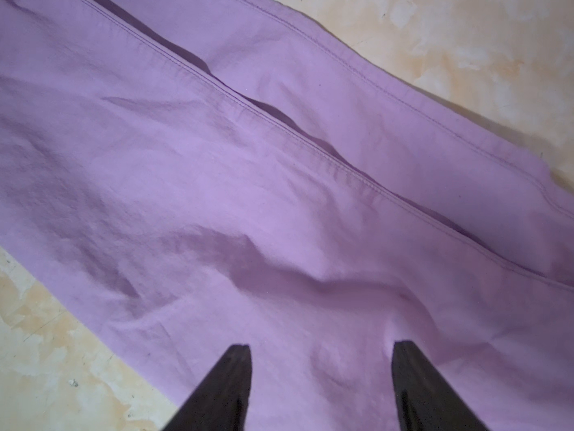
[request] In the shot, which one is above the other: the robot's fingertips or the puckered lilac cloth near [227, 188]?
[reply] The puckered lilac cloth near [227, 188] appears above the robot's fingertips in the shot.
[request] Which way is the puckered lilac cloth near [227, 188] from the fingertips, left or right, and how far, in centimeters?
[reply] That's 6.0 cm to the left.
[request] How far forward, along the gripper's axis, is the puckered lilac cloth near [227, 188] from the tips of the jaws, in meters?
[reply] Roughly 0.107 m.
